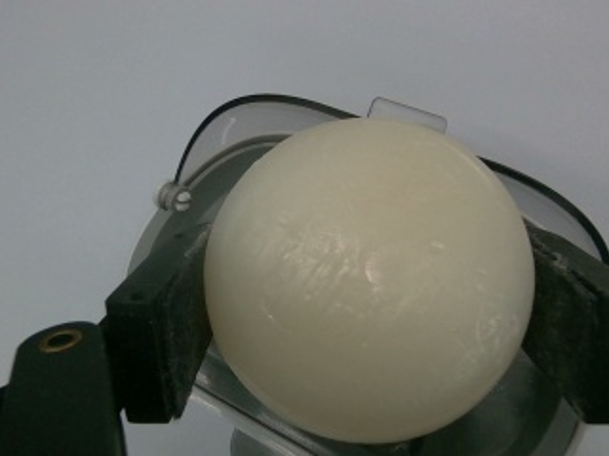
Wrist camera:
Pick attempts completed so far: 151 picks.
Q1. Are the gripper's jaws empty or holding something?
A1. The gripper's jaws are holding something.

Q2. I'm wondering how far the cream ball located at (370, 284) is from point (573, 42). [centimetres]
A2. 16.8 cm

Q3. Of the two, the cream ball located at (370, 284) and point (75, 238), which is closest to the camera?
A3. the cream ball located at (370, 284)

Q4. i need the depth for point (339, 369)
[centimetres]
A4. 7.1 cm

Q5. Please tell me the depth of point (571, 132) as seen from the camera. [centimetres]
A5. 15.8 cm

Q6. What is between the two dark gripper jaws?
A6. A round cream-colored object

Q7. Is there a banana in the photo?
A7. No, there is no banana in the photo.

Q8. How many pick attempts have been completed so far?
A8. So far, 151 picks have been completed.

